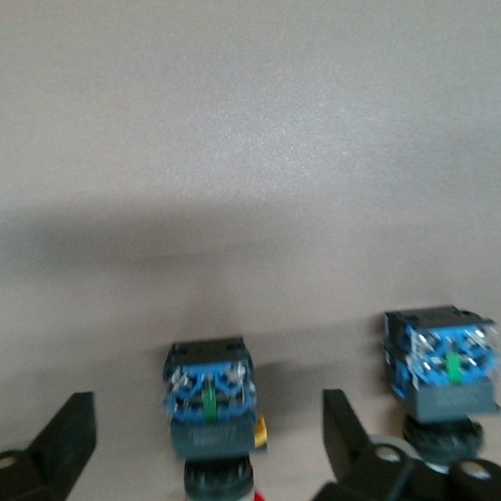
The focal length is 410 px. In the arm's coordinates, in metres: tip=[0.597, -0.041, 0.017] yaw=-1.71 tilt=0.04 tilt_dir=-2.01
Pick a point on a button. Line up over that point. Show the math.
Button: pixel (211, 412)
Going straight down, the gripper lands at: (208, 399)
Gap right in the picture ≈ 0.001 m
Gap up in the picture ≈ -0.002 m
Picture right, in the arm's axes = (cos(yaw), sin(yaw)) = (cos(-1.71), sin(-1.71)) = (-0.139, -0.990)
Picture up, in the arm's axes = (-sin(yaw), cos(yaw)) = (0.990, -0.139)
Move = gap right × picture right + gap up × picture up = 0.001 × (-0.139, -0.990) + (-0.002) × (0.990, -0.139) = (-0.002, -0.001) m
Goal = tip + move = (0.597, -0.041) + (-0.002, -0.001) = (0.595, -0.042) m
Length of the move = √((-0.002)² + (-0.001)²) = 0.002 m
Lined up before moving (within 0.02 m)? 0.002 < 0.02, so yes
